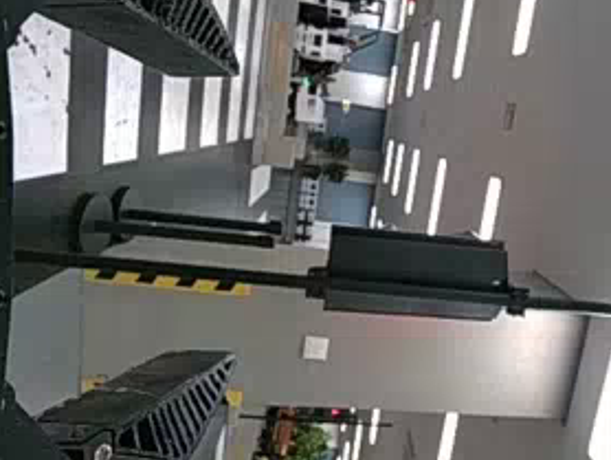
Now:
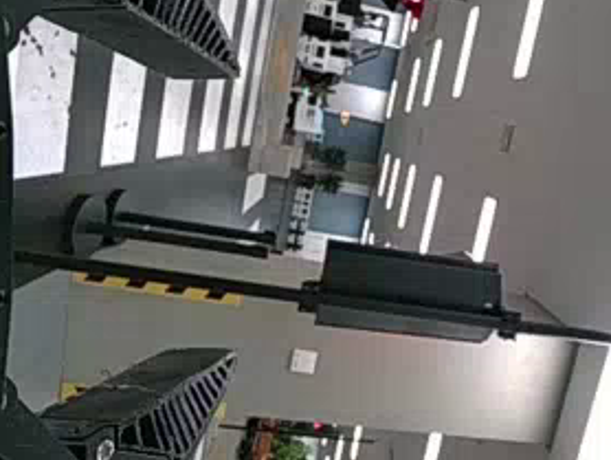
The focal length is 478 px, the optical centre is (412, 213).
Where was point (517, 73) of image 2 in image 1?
[517, 49]
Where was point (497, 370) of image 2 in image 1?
[508, 348]
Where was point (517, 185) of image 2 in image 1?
[522, 163]
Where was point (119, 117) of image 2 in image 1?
[119, 115]
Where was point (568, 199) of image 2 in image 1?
[573, 174]
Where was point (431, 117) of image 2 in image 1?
[433, 100]
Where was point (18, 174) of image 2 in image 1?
[20, 175]
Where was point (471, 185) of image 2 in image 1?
[475, 167]
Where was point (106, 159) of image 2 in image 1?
[109, 157]
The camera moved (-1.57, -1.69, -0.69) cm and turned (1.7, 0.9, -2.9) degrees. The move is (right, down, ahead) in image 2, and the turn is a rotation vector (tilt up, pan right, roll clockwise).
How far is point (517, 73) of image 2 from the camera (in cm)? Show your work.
In image 1: (517, 49)
Lens distortion: small
With the camera's turn undone = (517, 49) rotated by (-1.7, -0.9, 2.9) degrees = (516, 70)
Disparity in y = 70 − 73 = -3 px, too small to triangulate
Estimated depth ≈ 430.4 cm
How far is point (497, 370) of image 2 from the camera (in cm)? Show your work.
In image 1: (508, 348)
Lens distortion: small
With the camera's turn undone = (508, 348) rotated by (-1.7, -0.9, 2.9) degrees = (494, 368)
Disparity in x = 494 − 497 = -3 px, too small to triangulate
Estimated depth ≈ 259.5 cm
